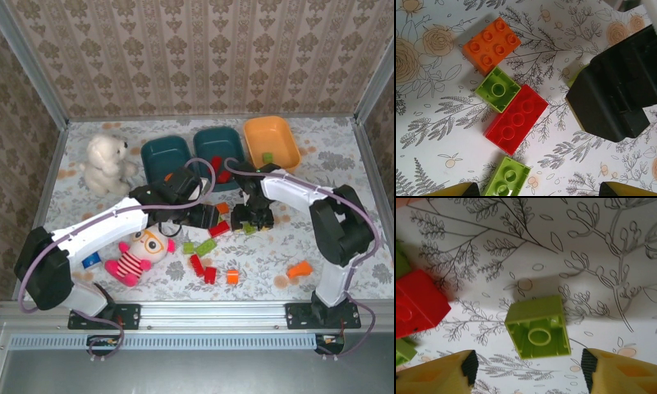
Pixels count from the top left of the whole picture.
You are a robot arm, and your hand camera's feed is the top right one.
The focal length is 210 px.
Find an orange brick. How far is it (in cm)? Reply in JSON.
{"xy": [490, 44], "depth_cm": 19.5}
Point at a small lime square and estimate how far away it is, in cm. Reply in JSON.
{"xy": [497, 88], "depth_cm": 19.8}
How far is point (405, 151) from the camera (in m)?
0.185
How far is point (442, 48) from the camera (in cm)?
19.7
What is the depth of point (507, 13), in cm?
22.1
